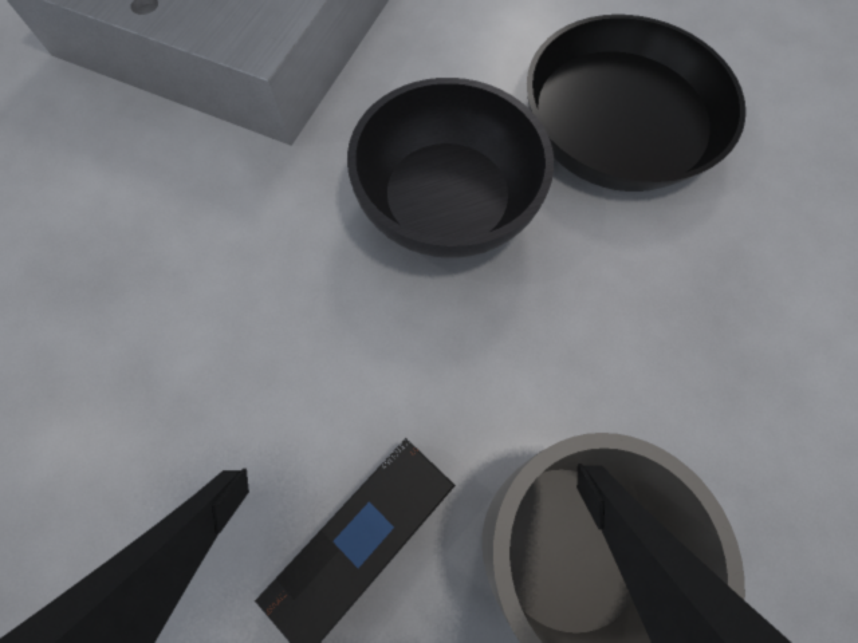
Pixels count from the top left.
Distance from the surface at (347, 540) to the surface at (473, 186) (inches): 6
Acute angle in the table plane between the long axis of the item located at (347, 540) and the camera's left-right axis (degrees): 47
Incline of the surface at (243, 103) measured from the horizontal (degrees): 90
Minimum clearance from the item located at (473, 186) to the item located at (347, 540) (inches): 3
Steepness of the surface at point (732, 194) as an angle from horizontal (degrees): 0
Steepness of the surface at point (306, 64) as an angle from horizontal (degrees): 90
